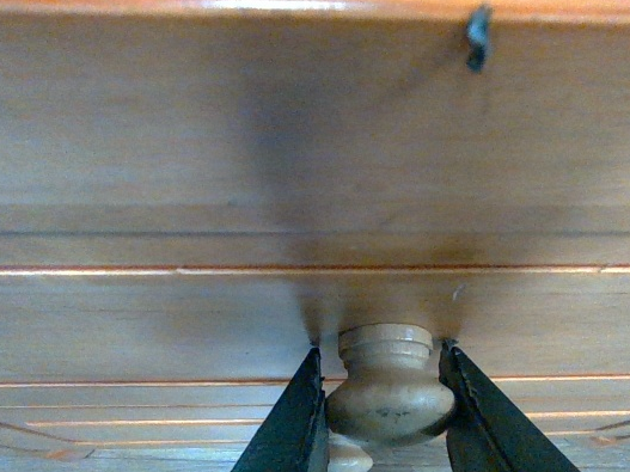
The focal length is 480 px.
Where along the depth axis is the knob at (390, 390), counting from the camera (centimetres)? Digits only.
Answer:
7.5
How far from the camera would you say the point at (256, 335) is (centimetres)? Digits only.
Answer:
8.7
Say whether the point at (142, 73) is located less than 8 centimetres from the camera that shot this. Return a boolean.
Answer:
True
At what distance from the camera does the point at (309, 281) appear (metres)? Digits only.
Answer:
0.067
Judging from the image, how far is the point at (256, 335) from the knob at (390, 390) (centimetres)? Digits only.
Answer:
2.7
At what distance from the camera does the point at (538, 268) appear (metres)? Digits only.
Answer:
0.064
